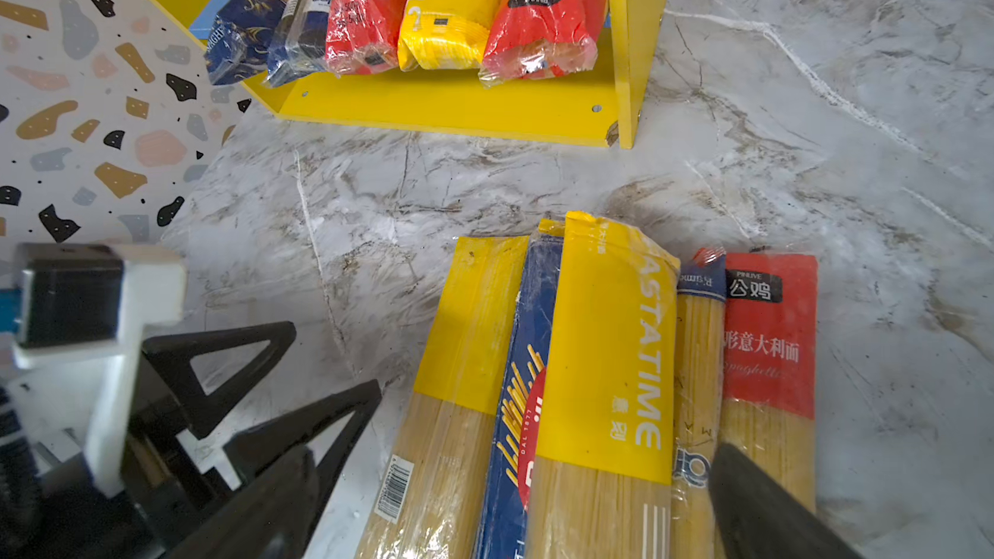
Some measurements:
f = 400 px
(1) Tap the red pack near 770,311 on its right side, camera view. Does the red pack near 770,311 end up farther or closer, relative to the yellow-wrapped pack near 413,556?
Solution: closer
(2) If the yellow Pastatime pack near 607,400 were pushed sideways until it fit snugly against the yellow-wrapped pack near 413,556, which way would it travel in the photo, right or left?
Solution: left
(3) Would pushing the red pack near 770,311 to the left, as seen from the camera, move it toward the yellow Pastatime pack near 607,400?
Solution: yes
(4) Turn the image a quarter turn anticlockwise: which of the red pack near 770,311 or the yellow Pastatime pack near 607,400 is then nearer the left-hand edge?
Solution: the red pack
